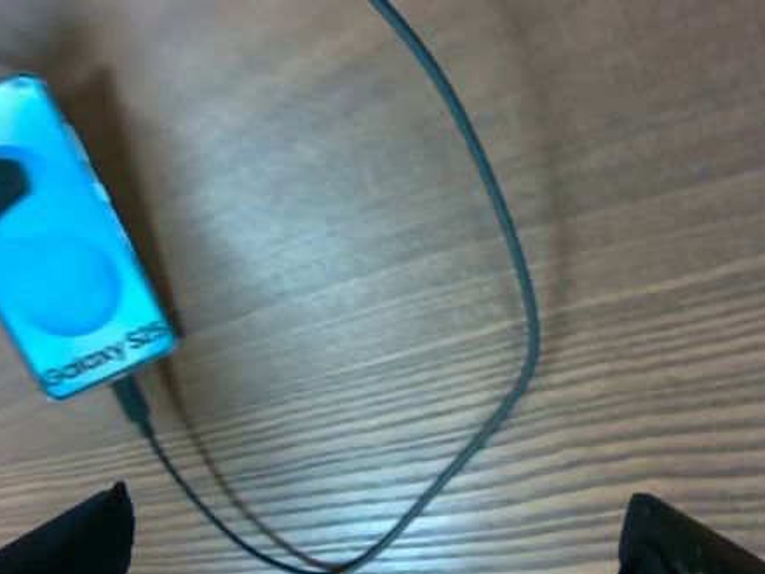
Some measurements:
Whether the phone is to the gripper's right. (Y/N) N
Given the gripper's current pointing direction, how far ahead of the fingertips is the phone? about 7.2 inches
